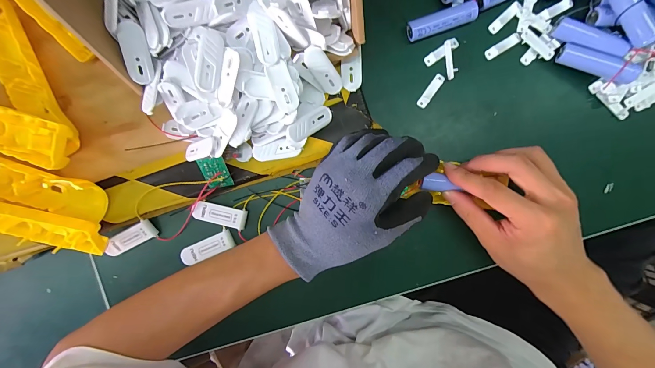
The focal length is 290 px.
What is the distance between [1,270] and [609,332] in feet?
1.978

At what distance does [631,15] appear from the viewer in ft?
0.832

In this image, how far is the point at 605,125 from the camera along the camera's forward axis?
0.972 ft

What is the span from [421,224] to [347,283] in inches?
4.34

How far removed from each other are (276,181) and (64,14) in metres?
0.200

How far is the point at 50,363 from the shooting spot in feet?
0.801

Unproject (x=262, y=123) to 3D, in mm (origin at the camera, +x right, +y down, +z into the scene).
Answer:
(-60, -56, 268)

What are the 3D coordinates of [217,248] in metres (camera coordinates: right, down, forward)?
(-0.116, 0.068, 0.307)

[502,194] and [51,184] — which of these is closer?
[502,194]

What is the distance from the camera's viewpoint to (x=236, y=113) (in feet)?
0.852

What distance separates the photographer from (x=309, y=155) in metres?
0.294

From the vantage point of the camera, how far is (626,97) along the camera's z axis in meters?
0.286

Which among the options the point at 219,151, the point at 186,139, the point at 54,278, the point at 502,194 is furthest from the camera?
the point at 54,278

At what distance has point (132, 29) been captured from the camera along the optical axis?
0.754ft

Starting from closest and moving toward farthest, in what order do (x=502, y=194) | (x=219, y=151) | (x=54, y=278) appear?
1. (x=502, y=194)
2. (x=219, y=151)
3. (x=54, y=278)

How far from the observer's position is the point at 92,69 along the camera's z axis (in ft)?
0.955

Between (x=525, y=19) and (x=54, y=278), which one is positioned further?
(x=54, y=278)

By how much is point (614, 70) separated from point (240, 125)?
1.134 feet

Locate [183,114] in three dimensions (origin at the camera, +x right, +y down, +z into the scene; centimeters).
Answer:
(-13.2, -6.4, 26.7)

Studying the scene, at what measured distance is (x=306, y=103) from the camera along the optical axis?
284 mm

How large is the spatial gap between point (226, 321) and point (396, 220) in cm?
21.3

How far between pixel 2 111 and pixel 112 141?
8.7 cm

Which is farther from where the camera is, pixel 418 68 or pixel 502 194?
pixel 418 68
